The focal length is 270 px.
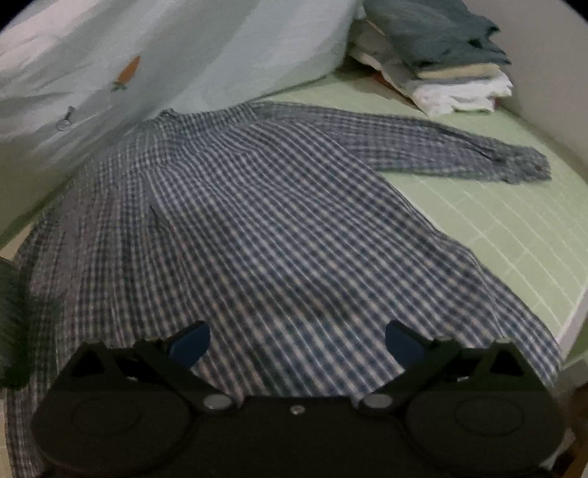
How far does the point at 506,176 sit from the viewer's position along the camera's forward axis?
28.4 centimetres

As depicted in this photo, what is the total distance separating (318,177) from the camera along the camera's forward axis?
0.951ft

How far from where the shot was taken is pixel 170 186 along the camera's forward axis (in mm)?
301

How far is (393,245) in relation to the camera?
230 millimetres

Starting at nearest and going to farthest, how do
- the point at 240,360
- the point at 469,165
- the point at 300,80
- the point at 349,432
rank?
the point at 349,432 < the point at 240,360 < the point at 469,165 < the point at 300,80

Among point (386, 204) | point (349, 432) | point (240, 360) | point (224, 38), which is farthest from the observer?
point (224, 38)

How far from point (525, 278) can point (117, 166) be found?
0.55 m

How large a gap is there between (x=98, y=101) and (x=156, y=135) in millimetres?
149

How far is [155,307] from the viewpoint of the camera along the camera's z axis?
20.6 cm

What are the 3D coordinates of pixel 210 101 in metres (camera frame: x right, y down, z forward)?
(-0.177, -0.309, 0.456)

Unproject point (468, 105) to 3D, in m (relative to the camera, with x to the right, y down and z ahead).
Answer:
(0.328, -0.297, 0.399)

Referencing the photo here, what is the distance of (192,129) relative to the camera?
0.39m

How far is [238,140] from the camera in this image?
350 millimetres

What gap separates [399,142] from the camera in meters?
0.34

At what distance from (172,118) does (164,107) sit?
68mm

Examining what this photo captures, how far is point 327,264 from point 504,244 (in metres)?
0.19

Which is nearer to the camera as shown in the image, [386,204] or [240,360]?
[240,360]

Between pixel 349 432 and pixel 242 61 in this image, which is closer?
pixel 349 432

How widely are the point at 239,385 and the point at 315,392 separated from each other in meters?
0.05

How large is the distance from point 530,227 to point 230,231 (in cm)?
33.7

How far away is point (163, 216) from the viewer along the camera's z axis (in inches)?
10.62

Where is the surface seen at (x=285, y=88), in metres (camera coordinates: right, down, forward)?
(-0.032, -0.361, 0.502)
